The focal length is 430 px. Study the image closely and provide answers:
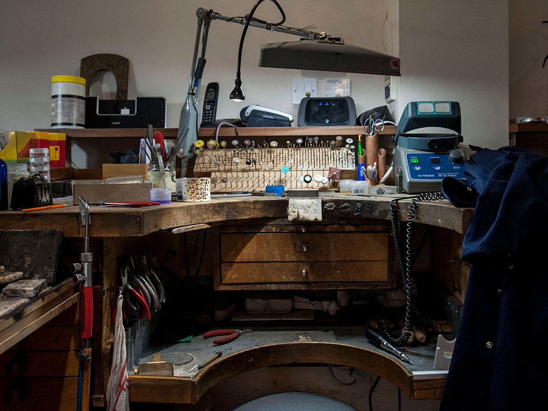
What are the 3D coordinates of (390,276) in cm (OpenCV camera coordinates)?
(49, 30, 179)

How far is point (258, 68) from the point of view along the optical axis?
2.59 m

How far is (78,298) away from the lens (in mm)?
1317

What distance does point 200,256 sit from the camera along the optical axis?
2503mm

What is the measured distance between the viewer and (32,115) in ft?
8.72

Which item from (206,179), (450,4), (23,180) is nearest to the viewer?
(23,180)

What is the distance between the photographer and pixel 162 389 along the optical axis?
1.43 meters

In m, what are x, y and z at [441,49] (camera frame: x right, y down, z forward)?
(0.92, -0.86, 2.33)

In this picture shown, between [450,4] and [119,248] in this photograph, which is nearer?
[119,248]

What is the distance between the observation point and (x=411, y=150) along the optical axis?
1998 millimetres

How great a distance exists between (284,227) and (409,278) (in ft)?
1.73

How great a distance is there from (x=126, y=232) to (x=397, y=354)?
1.05m

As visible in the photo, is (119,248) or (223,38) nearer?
(119,248)

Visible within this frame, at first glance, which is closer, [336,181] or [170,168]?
[170,168]

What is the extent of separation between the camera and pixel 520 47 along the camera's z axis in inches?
98.5

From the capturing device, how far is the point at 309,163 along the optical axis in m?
2.33

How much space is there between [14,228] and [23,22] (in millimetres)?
1941

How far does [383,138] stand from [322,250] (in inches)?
39.8

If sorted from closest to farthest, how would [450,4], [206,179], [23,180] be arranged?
[23,180] → [206,179] → [450,4]

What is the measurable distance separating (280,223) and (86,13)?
190 cm

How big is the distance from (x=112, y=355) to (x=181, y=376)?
237 mm

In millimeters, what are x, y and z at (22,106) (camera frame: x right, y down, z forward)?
(-1522, -602, 2658)

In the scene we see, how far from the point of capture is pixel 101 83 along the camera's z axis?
2638mm
